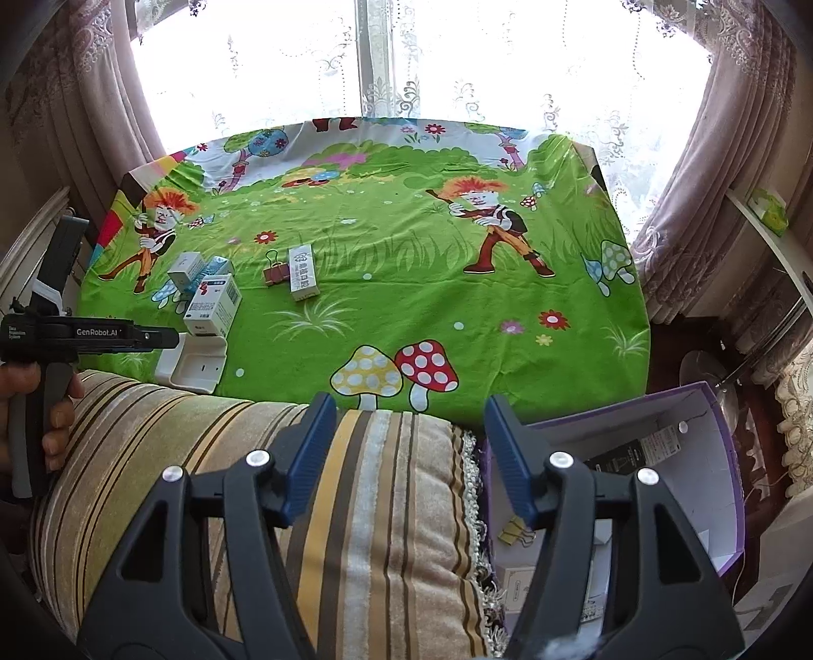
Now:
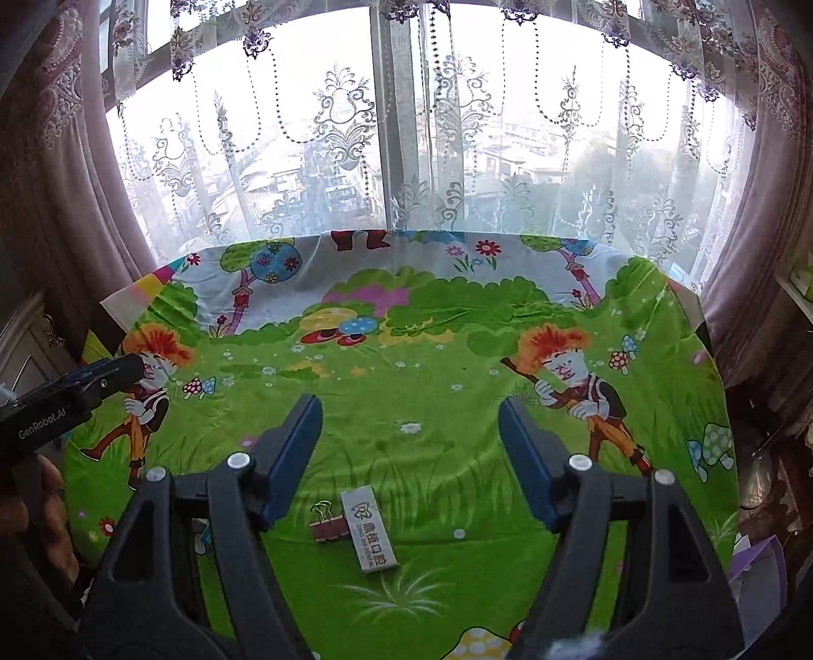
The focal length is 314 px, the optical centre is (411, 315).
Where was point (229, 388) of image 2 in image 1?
[224, 217]
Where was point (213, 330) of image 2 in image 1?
[215, 191]
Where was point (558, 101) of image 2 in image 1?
[499, 22]
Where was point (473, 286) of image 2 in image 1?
[417, 151]
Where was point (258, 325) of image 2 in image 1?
[251, 183]
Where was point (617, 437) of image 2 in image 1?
[513, 241]
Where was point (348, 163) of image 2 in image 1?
[330, 72]
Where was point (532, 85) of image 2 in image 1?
[477, 11]
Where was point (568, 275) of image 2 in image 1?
[500, 149]
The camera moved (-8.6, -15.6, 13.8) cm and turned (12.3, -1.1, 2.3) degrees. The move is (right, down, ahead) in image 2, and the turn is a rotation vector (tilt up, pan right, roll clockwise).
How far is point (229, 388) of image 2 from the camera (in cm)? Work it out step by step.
Match in image 1: (224, 217)
Lens distortion: too large to triangulate
Depth ≈ 36.1 cm
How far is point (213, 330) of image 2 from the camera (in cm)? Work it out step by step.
Match in image 1: (215, 191)
Lens distortion: too large to triangulate
Depth ≈ 45.2 cm
